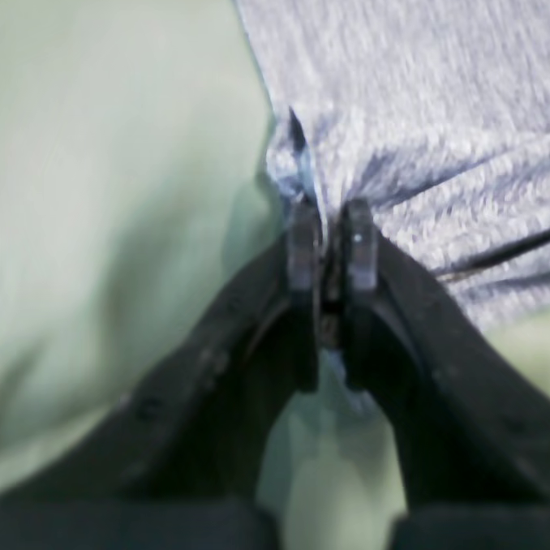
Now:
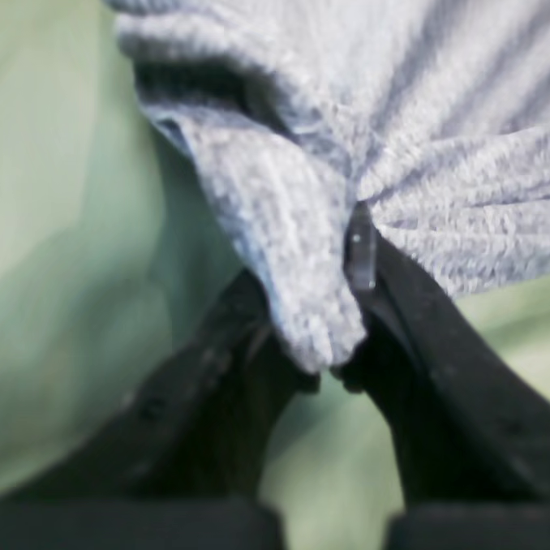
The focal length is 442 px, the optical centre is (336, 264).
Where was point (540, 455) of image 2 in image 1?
on the gripper
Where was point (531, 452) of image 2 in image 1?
on the gripper
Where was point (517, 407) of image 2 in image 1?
on the gripper
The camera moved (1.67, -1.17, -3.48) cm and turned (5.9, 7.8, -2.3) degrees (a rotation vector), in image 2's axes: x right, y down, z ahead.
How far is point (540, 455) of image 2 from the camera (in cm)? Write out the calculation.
Match in image 1: it moves with the camera, so can't triangulate
Depth by eye ≈ 5.2 cm
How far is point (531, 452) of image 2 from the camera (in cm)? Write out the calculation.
Match in image 1: it moves with the camera, so can't triangulate
Depth by eye ≈ 5.3 cm
